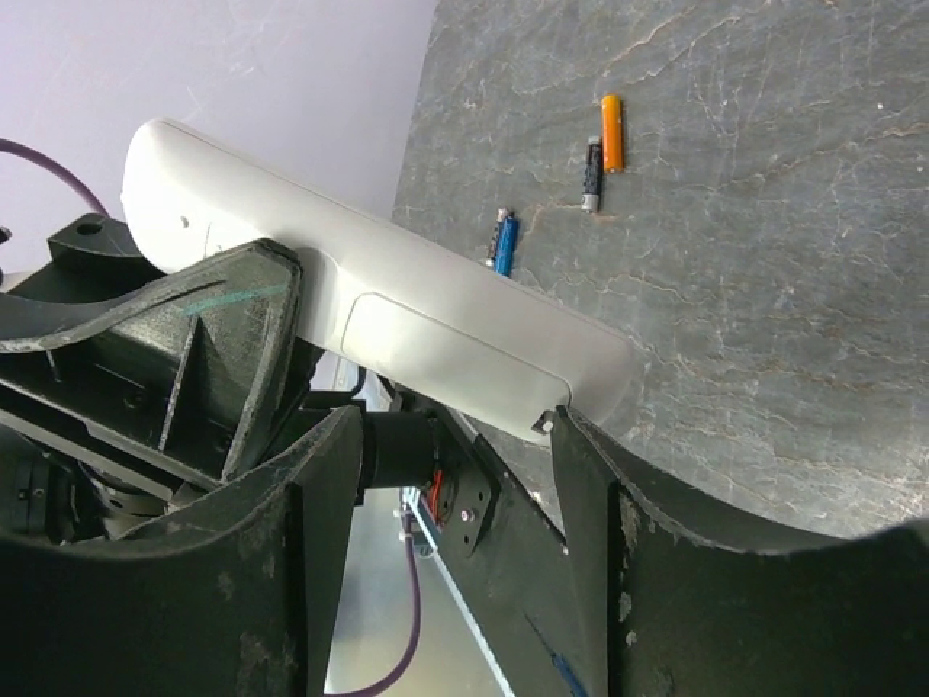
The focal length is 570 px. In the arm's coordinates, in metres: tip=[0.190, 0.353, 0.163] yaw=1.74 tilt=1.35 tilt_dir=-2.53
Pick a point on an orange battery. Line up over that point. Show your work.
Orange battery: pixel (611, 105)
Where the gripper would land: (510, 420)
Gap right in the picture ~ -0.072 m (measured in the arm's xy plane; from this camera angle, the point appears right of the landing spot)
Gap up in the picture ~ 0.182 m
Picture right, in the arm's axes = (cos(yaw), sin(yaw)) = (cos(1.74), sin(1.74)) = (-0.168, 0.986)
Picture up, in the arm's axes = (-sin(yaw), cos(yaw)) = (-0.986, -0.168)
Move = gap right * picture right + gap up * picture up = -0.072 * (-0.168, 0.986) + 0.182 * (-0.986, -0.168) = (-0.167, -0.102) m
Target = tip + move = (0.190, 0.353) + (-0.167, -0.102) = (0.023, 0.251) m
Distance to move = sqrt((-0.167)**2 + (-0.102)**2) = 0.196 m
Lined up already (within 0.02 m)? 0.196 >= 0.02, so no
